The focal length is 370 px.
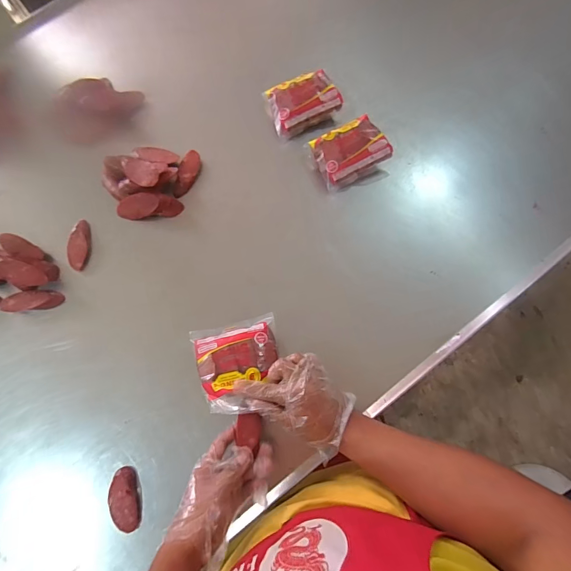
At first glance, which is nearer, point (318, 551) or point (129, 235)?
point (318, 551)

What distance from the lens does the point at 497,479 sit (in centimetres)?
39.1

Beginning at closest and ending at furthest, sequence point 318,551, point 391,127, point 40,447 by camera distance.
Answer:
point 318,551 → point 40,447 → point 391,127

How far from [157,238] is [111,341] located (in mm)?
210

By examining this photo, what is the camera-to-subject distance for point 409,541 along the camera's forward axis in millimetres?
336

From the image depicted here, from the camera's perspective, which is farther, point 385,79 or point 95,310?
point 385,79

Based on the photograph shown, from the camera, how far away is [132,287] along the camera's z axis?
69.4cm

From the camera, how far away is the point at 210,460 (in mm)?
520

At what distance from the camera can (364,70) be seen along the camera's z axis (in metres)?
0.755

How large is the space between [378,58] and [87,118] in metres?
0.595

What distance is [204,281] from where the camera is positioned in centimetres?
76.5

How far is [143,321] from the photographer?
2.277ft

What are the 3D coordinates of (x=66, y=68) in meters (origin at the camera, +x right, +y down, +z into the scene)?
(-0.465, -0.460, 0.782)

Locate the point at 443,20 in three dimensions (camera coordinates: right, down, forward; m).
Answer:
(0.328, -0.550, 0.765)

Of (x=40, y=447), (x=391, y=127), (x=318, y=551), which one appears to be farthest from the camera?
(x=391, y=127)

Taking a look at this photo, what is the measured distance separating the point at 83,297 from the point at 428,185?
68.8 cm

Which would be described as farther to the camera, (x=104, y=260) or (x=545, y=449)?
(x=545, y=449)

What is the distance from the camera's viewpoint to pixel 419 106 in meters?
0.735

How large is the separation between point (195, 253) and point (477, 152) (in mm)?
585

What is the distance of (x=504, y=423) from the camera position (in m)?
1.363

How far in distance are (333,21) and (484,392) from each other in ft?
4.312

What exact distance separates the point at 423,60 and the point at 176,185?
0.560m

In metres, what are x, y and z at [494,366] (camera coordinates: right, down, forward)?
(0.801, 0.309, 1.413)
